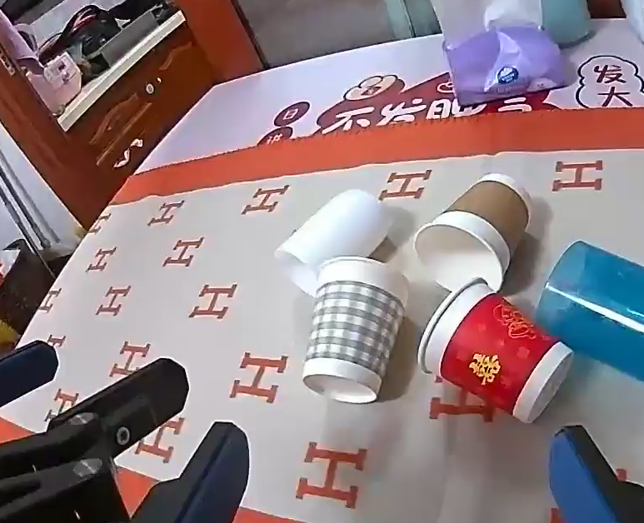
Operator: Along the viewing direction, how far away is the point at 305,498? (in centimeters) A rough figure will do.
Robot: 33
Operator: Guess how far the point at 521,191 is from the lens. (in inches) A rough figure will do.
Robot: 15
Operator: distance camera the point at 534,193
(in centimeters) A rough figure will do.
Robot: 45
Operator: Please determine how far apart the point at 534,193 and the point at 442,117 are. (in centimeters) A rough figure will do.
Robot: 20
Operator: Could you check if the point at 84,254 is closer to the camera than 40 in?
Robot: Yes.
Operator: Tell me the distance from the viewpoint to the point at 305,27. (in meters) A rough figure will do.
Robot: 0.92
